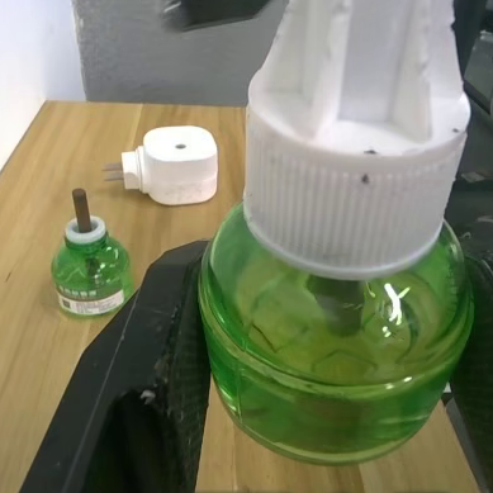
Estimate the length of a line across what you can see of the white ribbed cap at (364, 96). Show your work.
Real size ~ 2.6 cm
Edge pixels: (248, 92), (466, 100)
Size in pixels = sqrt((466 - 248)**2 + (100 - 92)**2) = 218 px
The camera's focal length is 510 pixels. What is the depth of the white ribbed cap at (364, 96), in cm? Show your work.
Depth = focal length * real size / size in pixels = 510 * 2.6 / 218 = 6.1 cm
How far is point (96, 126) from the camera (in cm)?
50.3
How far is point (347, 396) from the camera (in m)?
0.066
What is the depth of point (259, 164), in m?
0.061
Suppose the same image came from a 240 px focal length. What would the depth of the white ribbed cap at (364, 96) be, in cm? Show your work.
Depth = focal length * real size / size in pixels = 240 * 2.6 / 218 = 2.9 cm
